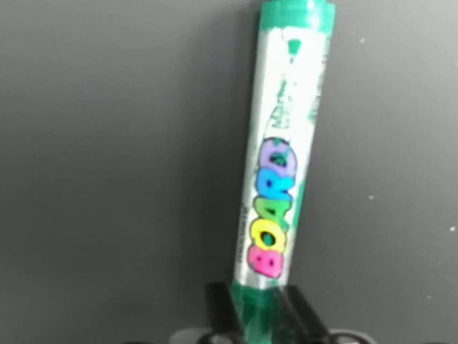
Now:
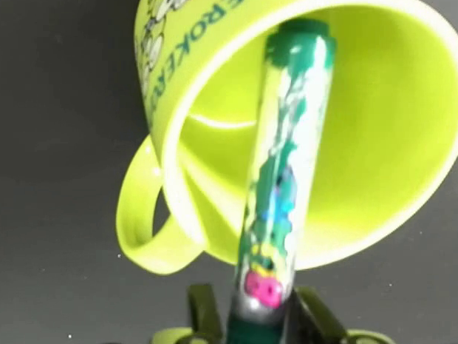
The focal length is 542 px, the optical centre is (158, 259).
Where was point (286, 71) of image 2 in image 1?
moved
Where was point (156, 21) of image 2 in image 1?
out of view
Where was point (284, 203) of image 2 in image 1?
moved
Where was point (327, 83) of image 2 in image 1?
moved
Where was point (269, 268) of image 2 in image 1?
moved
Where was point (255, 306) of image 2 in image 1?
moved
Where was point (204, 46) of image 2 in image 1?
out of view
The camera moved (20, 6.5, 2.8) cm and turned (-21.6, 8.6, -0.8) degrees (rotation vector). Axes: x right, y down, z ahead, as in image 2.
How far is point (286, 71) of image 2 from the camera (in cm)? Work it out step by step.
In image 1: it moved, so can't triangulate
Depth ≈ 14.1 cm
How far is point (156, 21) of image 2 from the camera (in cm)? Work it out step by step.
In image 1: out of view, so can't triangulate
Depth ≈ 17.4 cm
